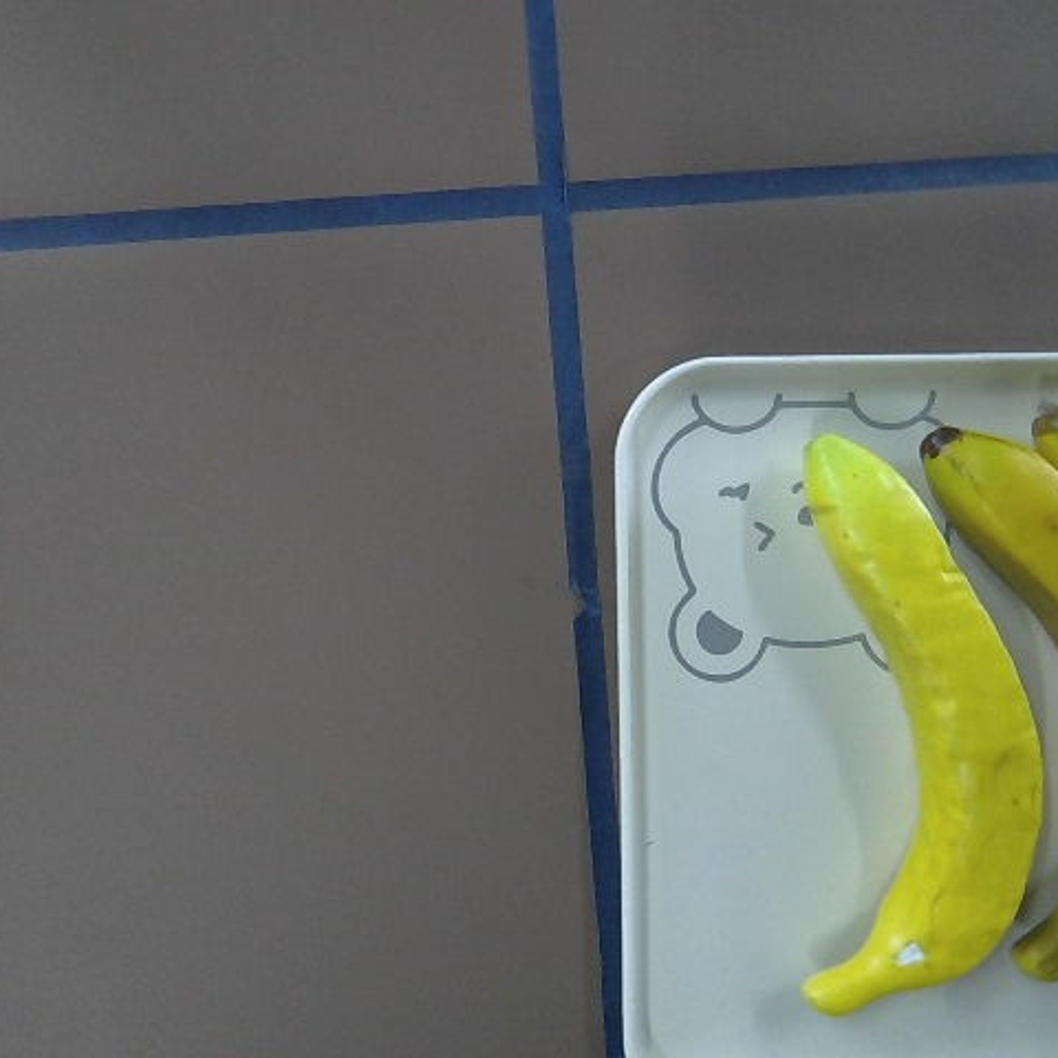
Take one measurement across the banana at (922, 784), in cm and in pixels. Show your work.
True size ≈ 15.9 cm
Opposite edges: (922, 986), (924, 506)
Apparent size = √((924 − 922)² + (986 − 506)²) = 480 px
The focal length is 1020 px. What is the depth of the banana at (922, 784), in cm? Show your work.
Depth = focal length × true size ÷ apparent size = 1020 × 15.9 ÷ 480 = 33.8 cm
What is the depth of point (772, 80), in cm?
34.6
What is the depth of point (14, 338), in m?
0.334
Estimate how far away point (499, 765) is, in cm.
35.4
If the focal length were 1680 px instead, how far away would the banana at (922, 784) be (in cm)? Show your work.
Depth = focal length × true size ÷ apparent size = 1680 × 15.9 ÷ 480 = 55.6 cm
